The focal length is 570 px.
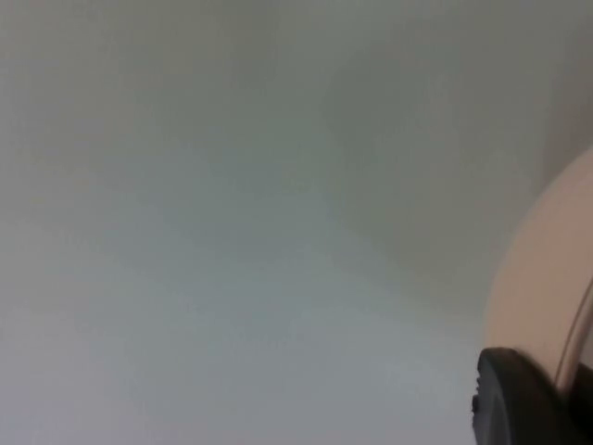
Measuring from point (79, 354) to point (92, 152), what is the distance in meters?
0.088

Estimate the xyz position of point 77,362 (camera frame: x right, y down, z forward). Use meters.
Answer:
(-0.098, 0.057, 0.252)

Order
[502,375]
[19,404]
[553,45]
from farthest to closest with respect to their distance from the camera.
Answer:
[19,404] > [553,45] > [502,375]

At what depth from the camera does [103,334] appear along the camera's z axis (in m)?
0.250

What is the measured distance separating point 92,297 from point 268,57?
0.414 ft

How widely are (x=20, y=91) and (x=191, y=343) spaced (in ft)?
0.413

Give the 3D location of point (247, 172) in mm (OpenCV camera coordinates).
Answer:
(-22, -25, 238)

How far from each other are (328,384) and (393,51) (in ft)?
0.473

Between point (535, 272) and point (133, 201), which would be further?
point (133, 201)

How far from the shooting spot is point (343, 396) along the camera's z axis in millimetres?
254

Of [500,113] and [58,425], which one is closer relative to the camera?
[500,113]

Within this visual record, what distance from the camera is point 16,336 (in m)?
0.250

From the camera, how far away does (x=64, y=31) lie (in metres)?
0.230

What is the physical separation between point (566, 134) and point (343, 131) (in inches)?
3.57

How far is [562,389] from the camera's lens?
0.332 ft

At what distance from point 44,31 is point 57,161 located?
52 millimetres

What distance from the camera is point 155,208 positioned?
24.1 centimetres

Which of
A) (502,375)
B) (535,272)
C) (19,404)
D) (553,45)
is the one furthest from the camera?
(19,404)

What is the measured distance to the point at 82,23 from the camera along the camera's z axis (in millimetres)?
229

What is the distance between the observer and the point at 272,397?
0.254m

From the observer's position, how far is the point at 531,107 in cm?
23.3

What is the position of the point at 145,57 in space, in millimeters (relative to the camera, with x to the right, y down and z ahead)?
(-63, -71, 231)

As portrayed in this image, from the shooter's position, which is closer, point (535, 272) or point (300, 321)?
point (535, 272)
